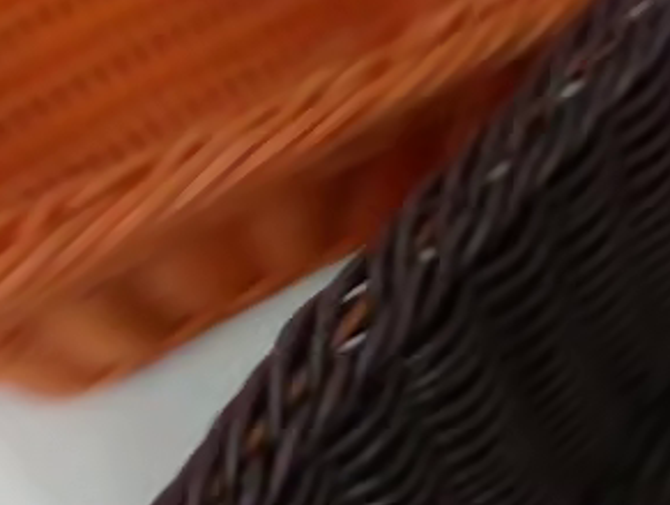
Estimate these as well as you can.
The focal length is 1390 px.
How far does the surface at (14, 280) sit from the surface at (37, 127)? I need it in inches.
4.7in
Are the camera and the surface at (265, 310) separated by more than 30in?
No
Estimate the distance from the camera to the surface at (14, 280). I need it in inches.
8.9in
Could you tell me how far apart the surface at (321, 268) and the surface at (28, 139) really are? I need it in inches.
3.1in
